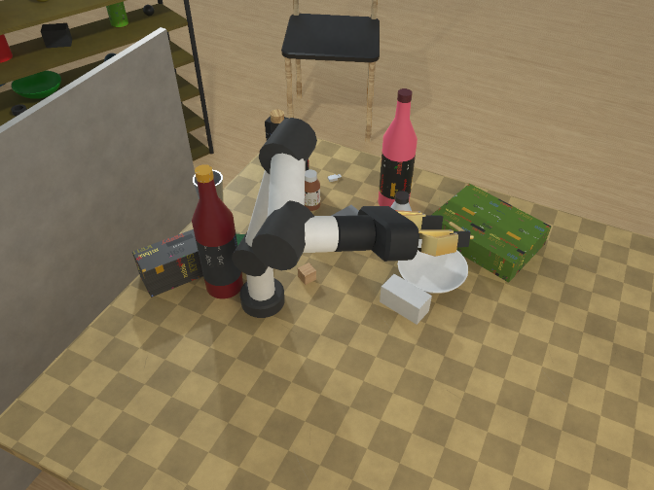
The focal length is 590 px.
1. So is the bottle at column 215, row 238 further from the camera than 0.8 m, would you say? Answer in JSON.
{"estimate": true}
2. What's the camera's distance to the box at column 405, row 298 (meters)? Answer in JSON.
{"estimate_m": 1.15}
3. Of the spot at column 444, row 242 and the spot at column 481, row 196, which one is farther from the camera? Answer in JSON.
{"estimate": "spot at column 481, row 196"}
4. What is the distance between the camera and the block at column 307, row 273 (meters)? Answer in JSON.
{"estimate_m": 1.23}
